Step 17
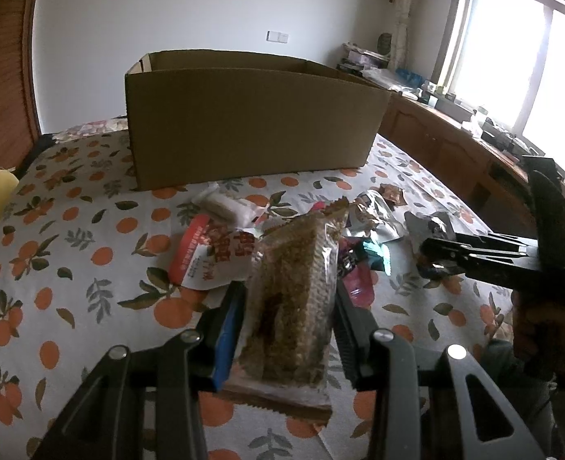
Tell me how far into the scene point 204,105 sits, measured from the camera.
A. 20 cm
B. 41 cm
A.
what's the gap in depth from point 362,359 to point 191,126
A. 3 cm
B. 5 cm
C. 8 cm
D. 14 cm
D.
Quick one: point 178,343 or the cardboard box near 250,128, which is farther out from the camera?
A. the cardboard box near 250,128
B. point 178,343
A.
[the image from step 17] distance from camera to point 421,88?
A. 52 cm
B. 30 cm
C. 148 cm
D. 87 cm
C.
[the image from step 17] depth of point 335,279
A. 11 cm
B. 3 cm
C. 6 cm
A.
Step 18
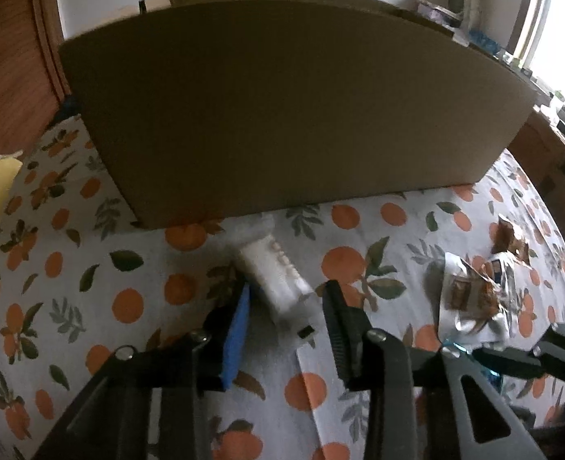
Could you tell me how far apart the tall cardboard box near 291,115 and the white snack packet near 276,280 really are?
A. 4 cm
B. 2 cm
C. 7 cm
C.
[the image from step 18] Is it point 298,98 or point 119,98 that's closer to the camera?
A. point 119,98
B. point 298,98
A.
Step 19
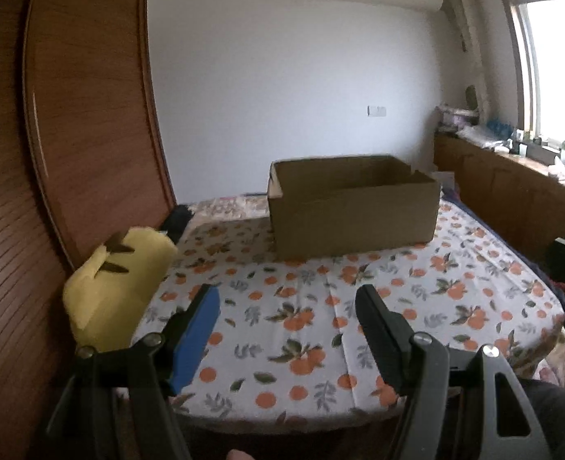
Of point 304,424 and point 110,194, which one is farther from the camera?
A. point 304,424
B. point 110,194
B.
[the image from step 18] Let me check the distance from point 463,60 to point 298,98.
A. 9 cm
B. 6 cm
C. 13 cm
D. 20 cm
A.
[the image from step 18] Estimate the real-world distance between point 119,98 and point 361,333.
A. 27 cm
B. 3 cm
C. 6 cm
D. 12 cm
D.
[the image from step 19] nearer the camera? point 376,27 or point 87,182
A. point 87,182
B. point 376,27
A.
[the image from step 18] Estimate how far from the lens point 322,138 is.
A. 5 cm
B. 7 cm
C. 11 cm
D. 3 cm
C.
